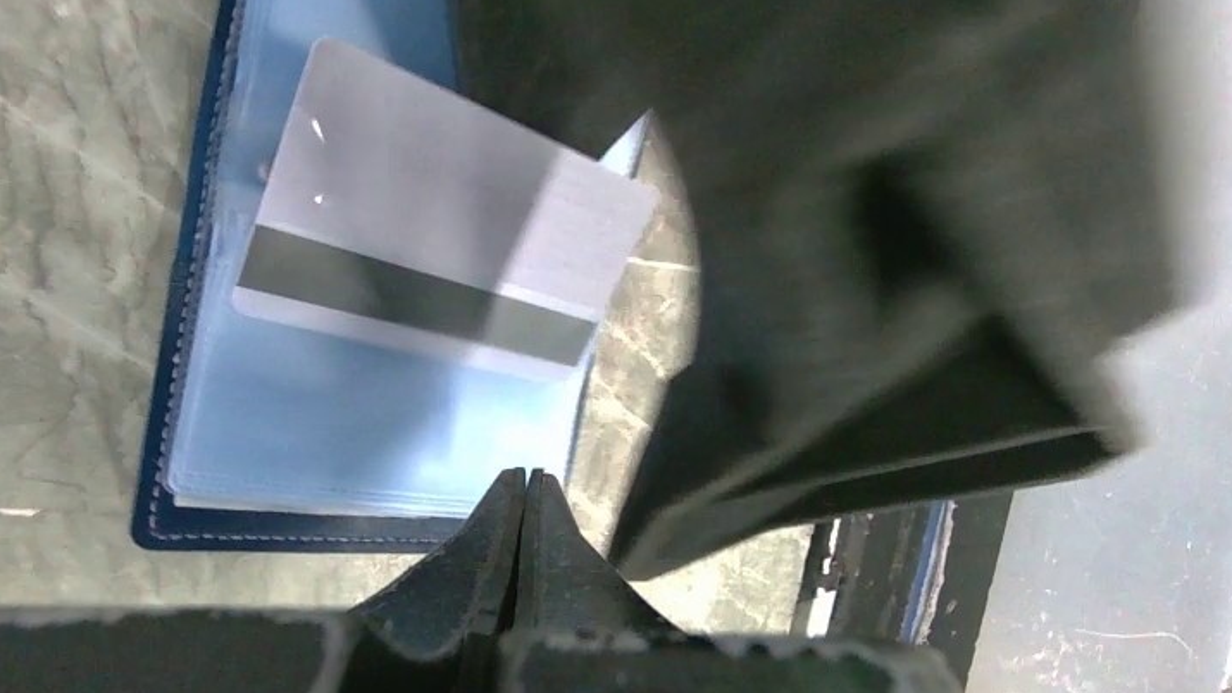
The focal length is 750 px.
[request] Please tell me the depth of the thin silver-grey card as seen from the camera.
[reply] 16.1 cm.
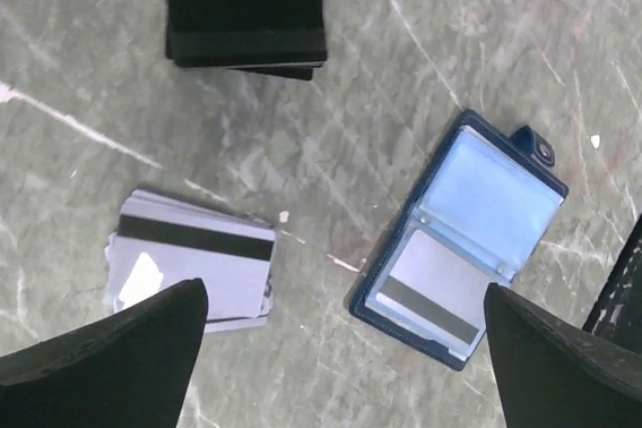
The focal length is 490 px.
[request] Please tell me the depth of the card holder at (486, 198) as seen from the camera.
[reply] 33.6 cm.
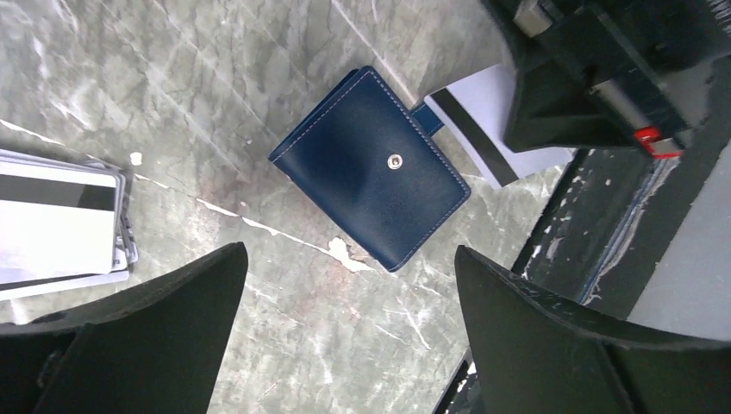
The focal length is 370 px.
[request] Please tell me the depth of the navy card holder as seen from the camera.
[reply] 21.5 cm.
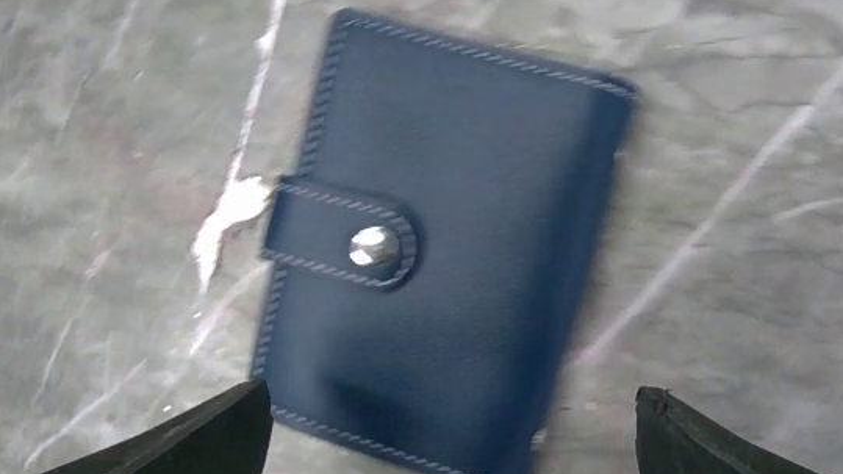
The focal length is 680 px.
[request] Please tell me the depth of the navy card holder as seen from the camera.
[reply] 16.5 cm.
